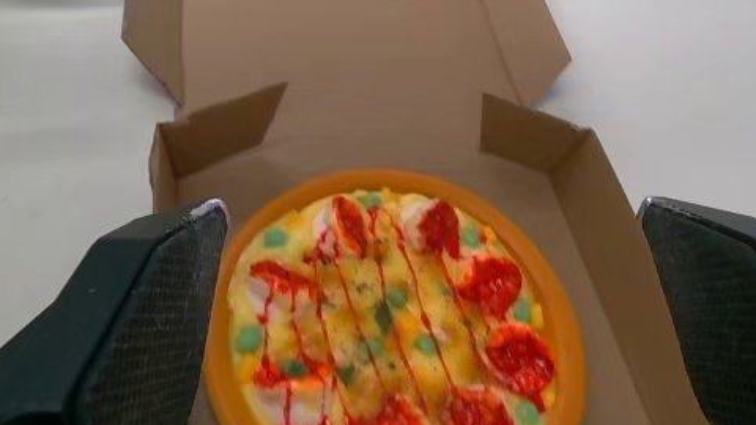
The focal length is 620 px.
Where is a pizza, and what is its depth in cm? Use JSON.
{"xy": [394, 365], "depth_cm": 25.2}
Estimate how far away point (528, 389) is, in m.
0.25
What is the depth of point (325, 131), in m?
0.34
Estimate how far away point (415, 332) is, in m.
0.26
